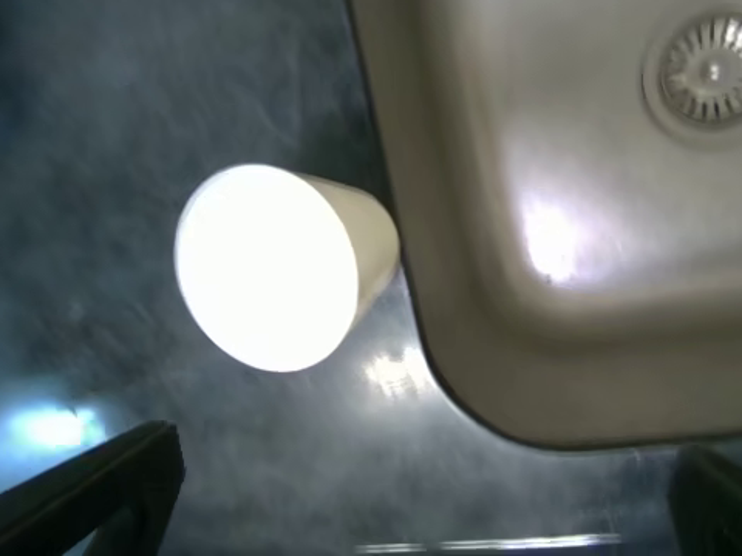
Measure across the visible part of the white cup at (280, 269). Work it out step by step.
Actual span ≈ 7.8 cm
Edge pixels: (253, 367), (308, 175)
Span in the image = sqrt((308 - 253)^2 + (367 - 175)^2) = 200 px
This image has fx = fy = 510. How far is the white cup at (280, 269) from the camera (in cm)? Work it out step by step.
Depth = focal length * actual span / span in the image = 510 * 7.8 / 200 = 19.9 cm
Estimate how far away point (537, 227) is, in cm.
41.8
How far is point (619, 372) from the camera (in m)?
0.349
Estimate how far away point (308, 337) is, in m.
0.191
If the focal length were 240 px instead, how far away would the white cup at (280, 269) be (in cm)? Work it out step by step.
Depth = focal length * actual span / span in the image = 240 * 7.8 / 200 = 9.4 cm
